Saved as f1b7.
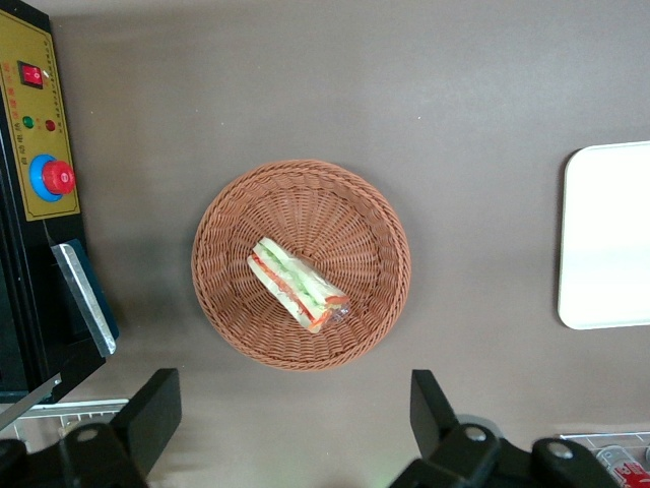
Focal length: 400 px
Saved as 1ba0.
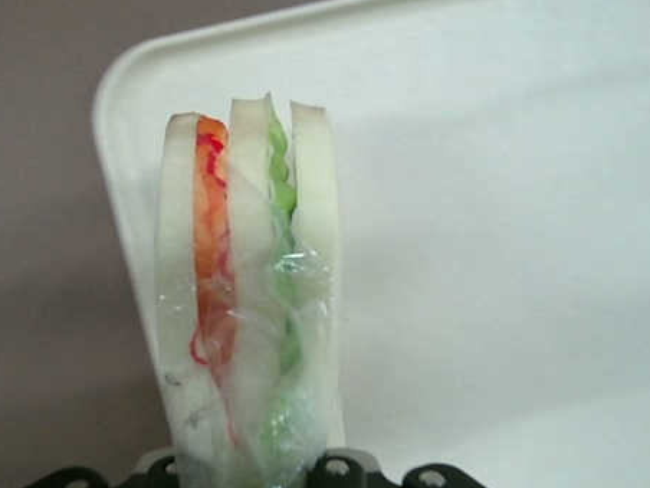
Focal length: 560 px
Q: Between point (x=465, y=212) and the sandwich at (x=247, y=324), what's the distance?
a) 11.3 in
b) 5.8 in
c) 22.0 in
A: b)
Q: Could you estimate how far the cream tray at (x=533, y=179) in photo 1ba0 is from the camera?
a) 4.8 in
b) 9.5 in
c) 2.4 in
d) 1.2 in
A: b)
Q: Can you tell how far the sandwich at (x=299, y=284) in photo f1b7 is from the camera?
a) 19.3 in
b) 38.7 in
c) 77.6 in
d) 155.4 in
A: a)
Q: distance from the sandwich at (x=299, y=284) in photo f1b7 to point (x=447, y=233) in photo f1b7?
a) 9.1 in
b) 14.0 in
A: a)
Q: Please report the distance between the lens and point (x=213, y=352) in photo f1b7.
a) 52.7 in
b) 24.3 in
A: b)
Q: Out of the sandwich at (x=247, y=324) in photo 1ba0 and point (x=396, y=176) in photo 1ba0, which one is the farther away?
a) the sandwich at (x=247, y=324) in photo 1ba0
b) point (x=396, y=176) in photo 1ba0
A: b)
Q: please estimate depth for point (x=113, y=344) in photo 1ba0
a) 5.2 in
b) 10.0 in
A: b)
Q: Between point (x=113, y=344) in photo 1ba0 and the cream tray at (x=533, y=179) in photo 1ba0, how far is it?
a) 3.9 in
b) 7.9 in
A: b)
